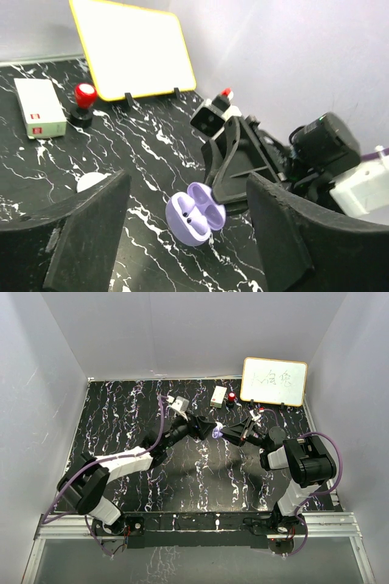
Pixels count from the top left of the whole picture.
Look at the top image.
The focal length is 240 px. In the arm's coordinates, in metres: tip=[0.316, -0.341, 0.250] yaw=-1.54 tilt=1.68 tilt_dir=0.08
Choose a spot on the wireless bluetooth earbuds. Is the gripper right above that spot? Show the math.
Wireless bluetooth earbuds: pixel (186, 216)
Where the gripper would land: (105, 286)
Gap right in the image ≈ 0.030 m
Gap up in the image ≈ 0.014 m
Image right, in the arm's axes = (cos(yaw), sin(yaw)) = (cos(-1.54), sin(-1.54)) = (0.031, -1.000)
Image up, in the arm's axes = (-sin(yaw), cos(yaw)) = (1.000, 0.031)
Move = gap right × image right + gap up × image up = 0.030 × (0.031, -1.000) + 0.014 × (1.000, 0.031) = (0.015, -0.030) m
Goal = tip + move = (0.316, -0.341) + (0.015, -0.030) = (0.331, -0.371) m
Distance to move = √(0.015² + (-0.030)²) = 0.034 m
Lined up (within 0.02 m)? 0.034 ≥ 0.02, so no
